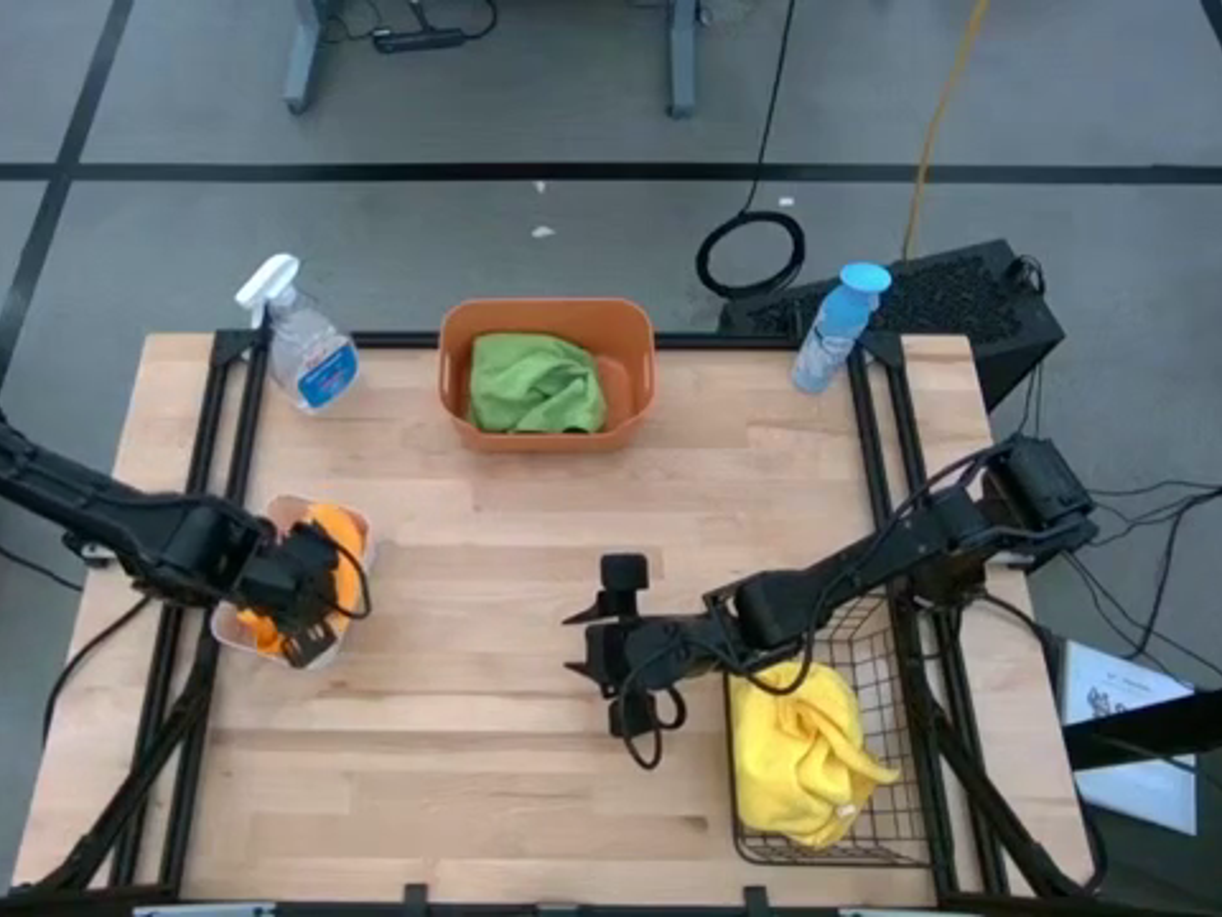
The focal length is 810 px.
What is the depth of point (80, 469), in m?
0.722
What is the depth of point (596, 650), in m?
0.788
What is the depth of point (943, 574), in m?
0.880
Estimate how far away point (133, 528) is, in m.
0.724
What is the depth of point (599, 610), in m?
0.857
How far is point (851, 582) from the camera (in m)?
0.703
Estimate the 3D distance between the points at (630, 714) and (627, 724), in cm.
1.0
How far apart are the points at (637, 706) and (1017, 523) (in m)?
0.393
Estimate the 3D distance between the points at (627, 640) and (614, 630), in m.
0.018
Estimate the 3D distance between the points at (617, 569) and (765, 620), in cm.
16.7
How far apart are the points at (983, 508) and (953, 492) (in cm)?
11.9
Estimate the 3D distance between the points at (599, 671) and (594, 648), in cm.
2.2
